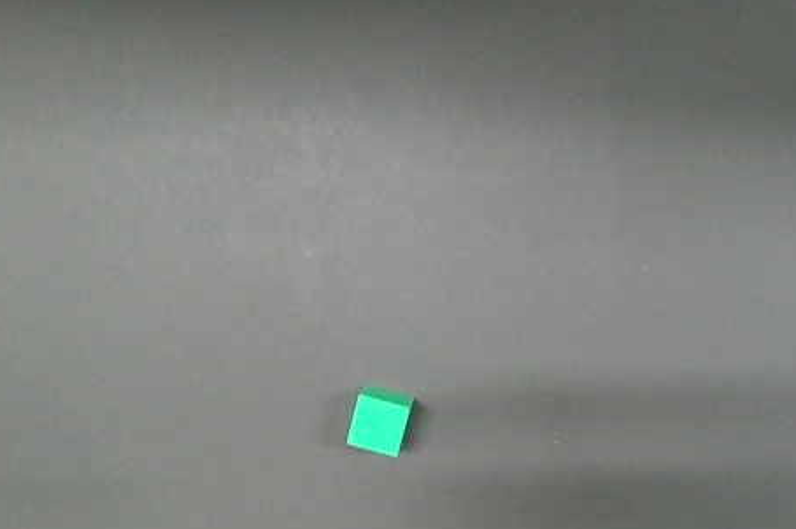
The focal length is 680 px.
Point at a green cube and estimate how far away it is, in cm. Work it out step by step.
Pixel: (379, 423)
Opposite edges: (372, 451), (389, 389)
Size in the image = √((389 - 372)² + (451 - 389)²) = 64 px
Real size ≈ 4.4 cm
Distance = focal length × real size / size in the image = 680 × 4.4 / 64 = 46.8 cm
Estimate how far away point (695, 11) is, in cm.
44.7
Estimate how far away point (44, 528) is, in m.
0.496
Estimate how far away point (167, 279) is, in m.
0.472
